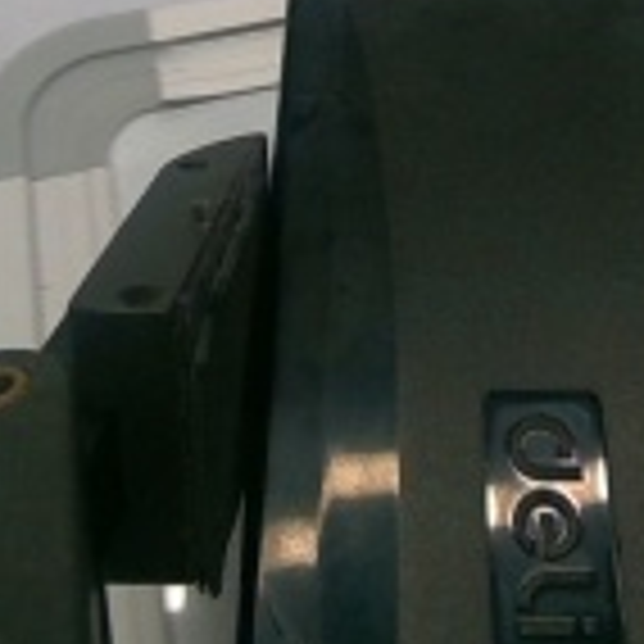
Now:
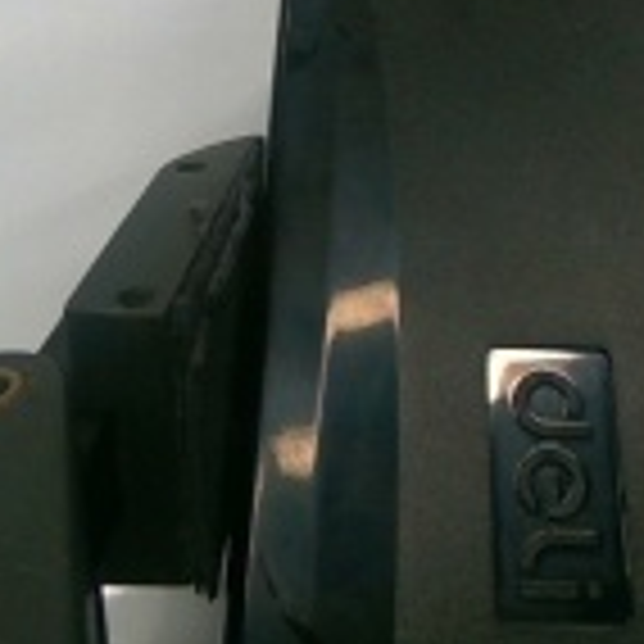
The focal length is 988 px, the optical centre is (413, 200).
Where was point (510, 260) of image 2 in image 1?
moved
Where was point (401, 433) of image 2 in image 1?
moved
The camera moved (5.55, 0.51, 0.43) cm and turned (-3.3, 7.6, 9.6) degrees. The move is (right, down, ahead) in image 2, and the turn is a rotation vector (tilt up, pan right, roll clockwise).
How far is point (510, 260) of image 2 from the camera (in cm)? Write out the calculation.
Same point in image 1: it moved, so can't triangulate
Depth by eye ≈ 8.4 cm
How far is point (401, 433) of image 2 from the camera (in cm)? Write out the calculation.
Same point in image 1: it moved, so can't triangulate
Depth by eye ≈ 7.6 cm
